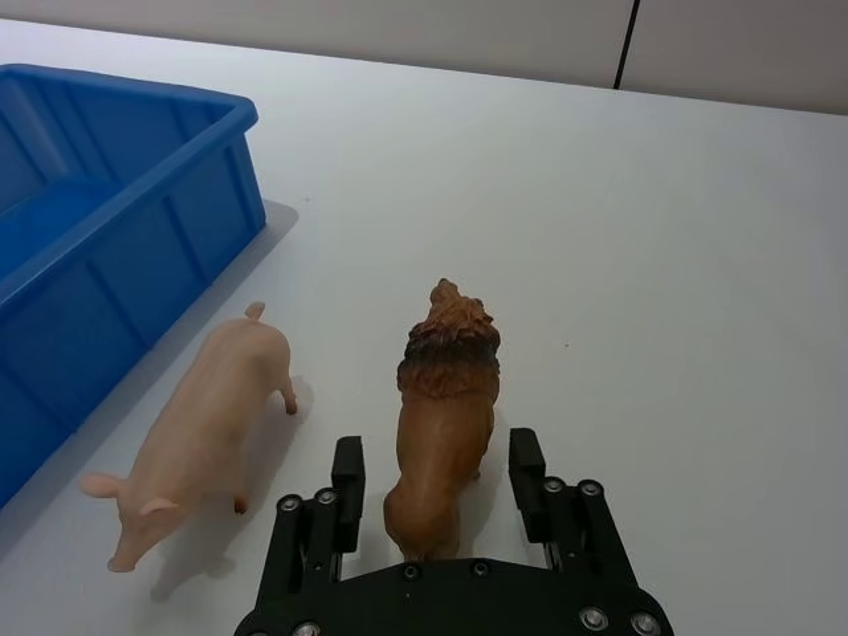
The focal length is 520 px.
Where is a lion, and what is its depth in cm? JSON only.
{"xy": [449, 412], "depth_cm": 16.0}
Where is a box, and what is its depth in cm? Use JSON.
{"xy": [121, 278], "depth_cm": 21.5}
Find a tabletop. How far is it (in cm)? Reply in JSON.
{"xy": [663, 239], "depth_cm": 28.9}
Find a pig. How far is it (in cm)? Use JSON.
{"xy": [213, 418], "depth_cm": 16.9}
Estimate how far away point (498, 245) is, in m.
0.290
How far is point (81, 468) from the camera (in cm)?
20.5
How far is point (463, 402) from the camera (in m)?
0.161
